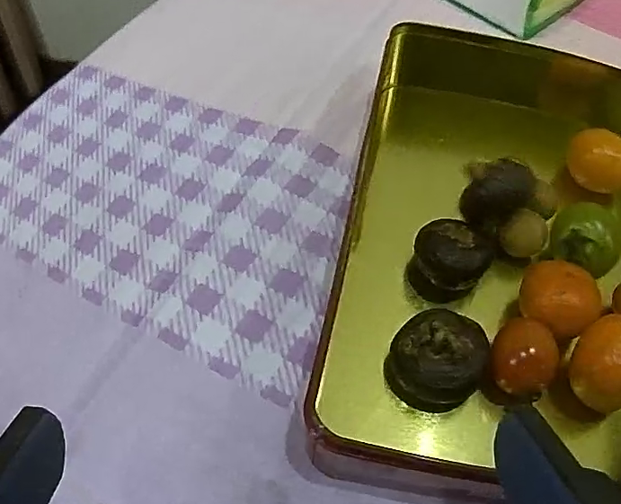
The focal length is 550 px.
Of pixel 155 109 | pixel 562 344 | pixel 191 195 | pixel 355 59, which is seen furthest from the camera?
pixel 355 59

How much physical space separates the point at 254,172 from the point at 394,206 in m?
0.076

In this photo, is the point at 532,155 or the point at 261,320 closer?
the point at 261,320

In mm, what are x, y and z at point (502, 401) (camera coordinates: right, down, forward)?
(83, 63, 221)

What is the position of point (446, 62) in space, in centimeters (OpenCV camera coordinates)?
(8.1, -11.2, 30.9)

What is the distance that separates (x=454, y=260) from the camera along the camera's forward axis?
0.770ft

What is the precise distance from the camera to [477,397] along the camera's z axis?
222 millimetres

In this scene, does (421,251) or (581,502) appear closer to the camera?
(581,502)

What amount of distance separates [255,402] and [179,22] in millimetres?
290

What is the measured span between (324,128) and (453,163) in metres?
0.075

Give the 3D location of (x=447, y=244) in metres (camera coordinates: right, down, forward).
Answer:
(0.060, -0.003, 0.238)

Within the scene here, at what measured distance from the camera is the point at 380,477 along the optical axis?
0.610ft

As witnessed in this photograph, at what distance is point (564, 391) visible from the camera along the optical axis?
22.3 cm

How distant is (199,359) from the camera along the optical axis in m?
0.232

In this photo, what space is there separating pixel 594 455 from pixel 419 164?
6.84 inches

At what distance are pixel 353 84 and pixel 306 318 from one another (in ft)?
0.540

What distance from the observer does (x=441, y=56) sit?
305mm

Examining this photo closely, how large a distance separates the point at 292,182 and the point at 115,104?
13.3 cm

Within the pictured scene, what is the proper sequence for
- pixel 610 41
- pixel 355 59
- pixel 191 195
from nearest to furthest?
pixel 191 195, pixel 355 59, pixel 610 41

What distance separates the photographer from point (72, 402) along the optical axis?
0.719 ft

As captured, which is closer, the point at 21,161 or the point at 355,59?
the point at 21,161

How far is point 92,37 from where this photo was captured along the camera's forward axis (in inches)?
37.84

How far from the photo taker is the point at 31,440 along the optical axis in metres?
0.089
